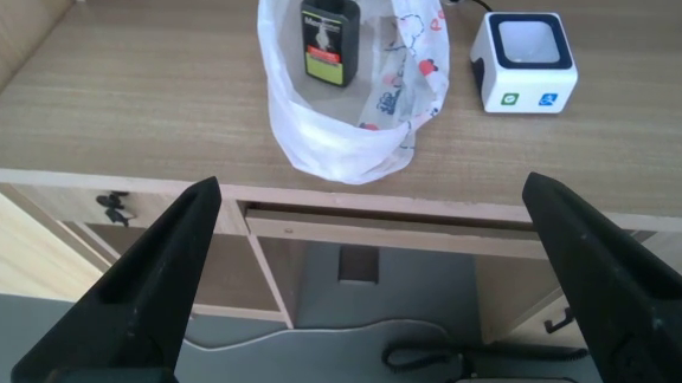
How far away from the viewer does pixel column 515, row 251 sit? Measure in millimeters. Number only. 509
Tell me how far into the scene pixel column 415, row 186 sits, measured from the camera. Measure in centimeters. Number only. 41.5
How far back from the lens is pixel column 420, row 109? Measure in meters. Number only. 0.429
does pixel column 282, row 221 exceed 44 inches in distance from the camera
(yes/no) No.
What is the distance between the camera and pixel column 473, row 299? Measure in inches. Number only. 41.9
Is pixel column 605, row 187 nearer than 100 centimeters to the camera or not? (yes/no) Yes.
